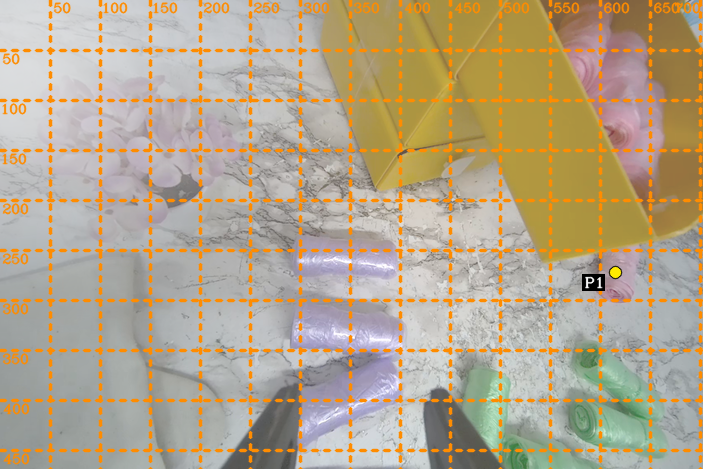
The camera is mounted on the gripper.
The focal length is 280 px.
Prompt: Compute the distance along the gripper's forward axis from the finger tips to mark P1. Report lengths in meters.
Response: 0.251 m.

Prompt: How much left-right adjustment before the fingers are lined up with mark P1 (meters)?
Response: 0.340 m right.

